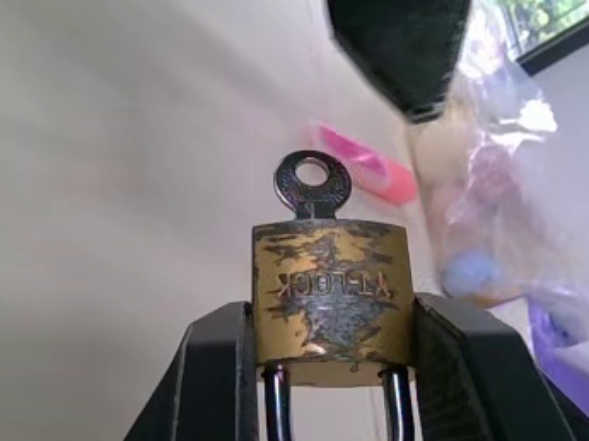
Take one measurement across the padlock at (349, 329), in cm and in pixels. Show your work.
Actual size ≈ 2.2 cm
Edge pixels: (255, 329), (410, 329)
Size in the image = 410 - 255 = 155 px
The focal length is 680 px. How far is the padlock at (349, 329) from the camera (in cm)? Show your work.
Depth = focal length * actual size / size in the image = 680 * 2.2 / 155 = 9.7 cm
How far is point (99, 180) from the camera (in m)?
0.27
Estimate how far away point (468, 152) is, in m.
0.53
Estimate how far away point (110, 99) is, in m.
0.29
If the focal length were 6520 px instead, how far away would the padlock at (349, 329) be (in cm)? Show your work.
Depth = focal length * actual size / size in the image = 6520 * 2.2 / 155 = 92.5 cm
